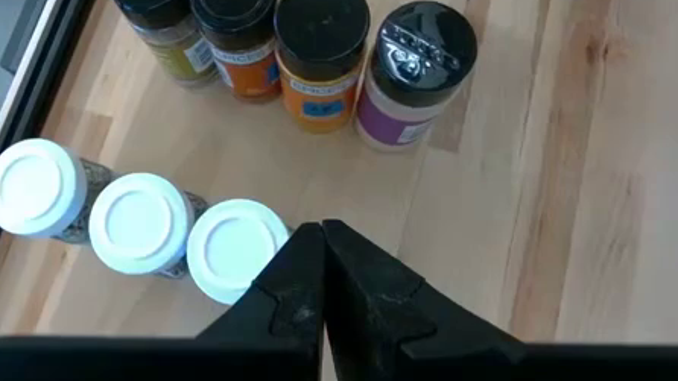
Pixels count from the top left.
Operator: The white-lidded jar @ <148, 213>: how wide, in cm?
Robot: 4.3 centimeters
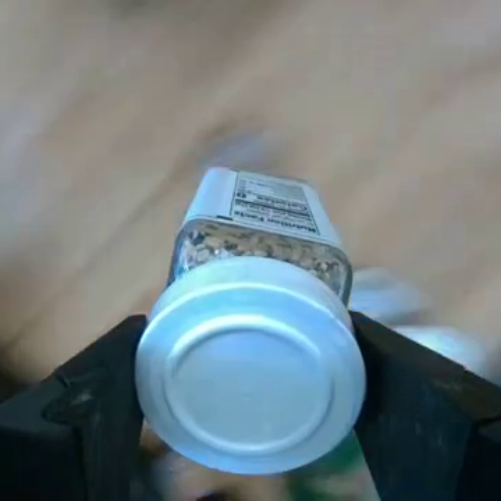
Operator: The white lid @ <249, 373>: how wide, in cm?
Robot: 4.1 centimeters
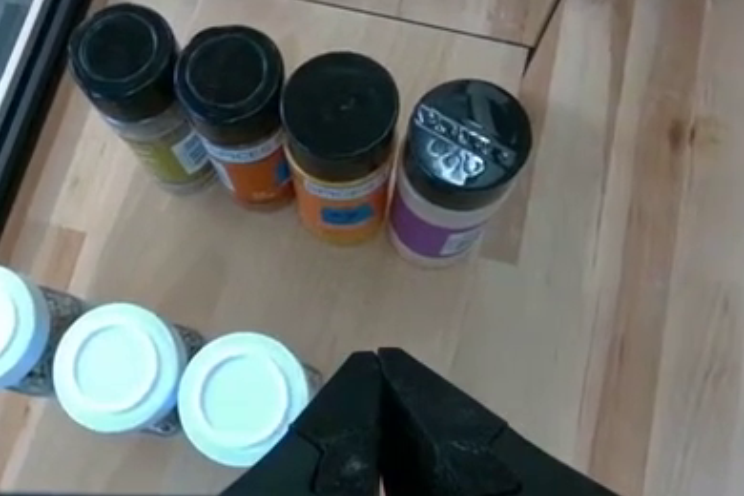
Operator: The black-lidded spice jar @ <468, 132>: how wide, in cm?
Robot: 4.0 centimeters
